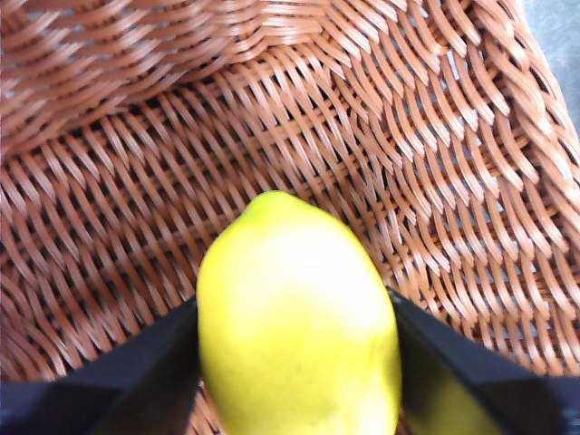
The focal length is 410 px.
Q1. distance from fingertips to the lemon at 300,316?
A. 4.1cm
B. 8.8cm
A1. A.

